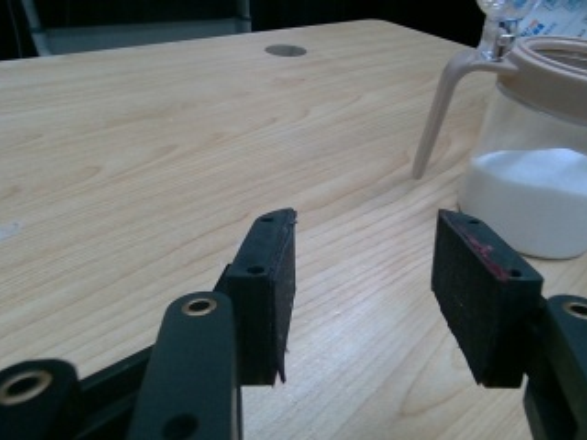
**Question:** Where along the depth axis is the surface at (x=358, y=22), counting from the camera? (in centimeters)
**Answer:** That's 61 centimeters.

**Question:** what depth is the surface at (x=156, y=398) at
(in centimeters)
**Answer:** Somewhere near 5 centimeters.

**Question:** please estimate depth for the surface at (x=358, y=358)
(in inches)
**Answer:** Around 6 inches.

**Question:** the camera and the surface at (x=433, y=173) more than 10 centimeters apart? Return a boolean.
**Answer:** True

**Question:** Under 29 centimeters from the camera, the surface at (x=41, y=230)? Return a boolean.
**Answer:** True

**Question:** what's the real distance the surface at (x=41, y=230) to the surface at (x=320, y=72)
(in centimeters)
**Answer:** 30 centimeters or so.

